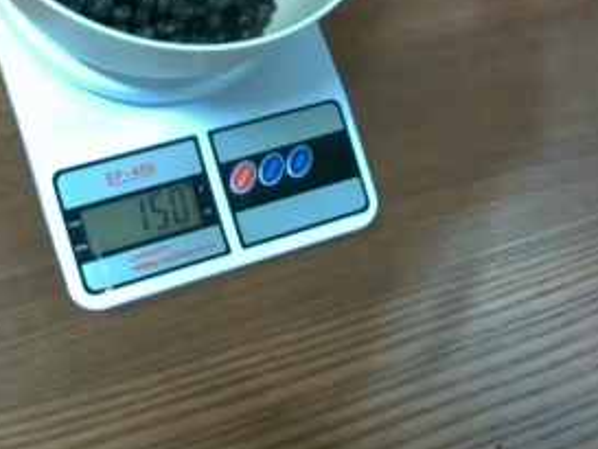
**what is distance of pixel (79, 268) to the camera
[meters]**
Roughly 0.290 meters

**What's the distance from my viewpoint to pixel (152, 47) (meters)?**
Roughly 0.233 meters

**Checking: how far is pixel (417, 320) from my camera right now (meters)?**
Roughly 0.363 meters

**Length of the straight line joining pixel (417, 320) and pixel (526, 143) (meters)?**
Roughly 0.120 meters

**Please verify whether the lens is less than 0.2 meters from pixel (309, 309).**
No

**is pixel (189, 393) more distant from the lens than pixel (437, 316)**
No

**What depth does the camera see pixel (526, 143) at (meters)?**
Roughly 0.411 meters

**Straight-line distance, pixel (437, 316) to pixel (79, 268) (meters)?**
Roughly 0.178 meters

